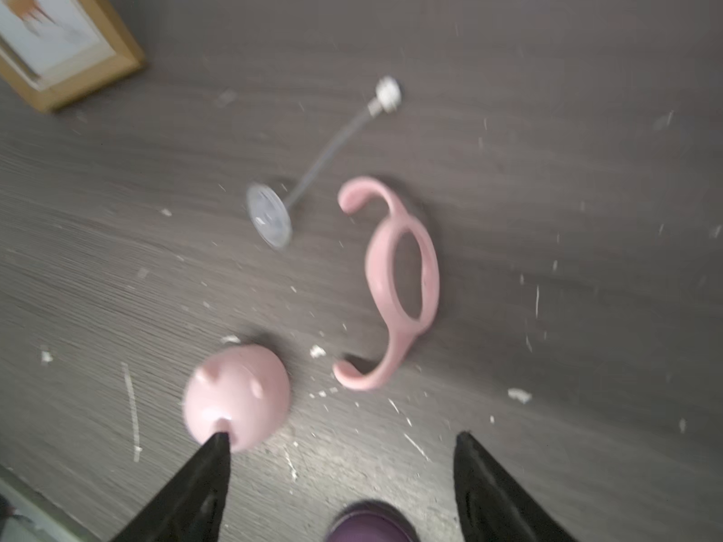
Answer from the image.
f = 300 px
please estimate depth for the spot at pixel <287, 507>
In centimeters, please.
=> 21.7 cm or so.
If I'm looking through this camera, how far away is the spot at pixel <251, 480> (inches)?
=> About 8.9 in from the camera.
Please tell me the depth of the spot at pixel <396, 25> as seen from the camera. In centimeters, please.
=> It's 27.6 cm away.
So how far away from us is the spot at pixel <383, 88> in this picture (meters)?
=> It's 0.255 m away.
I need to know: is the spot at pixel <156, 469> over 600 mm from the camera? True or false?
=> false
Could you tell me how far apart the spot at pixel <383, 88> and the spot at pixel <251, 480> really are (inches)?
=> ~12.2 in
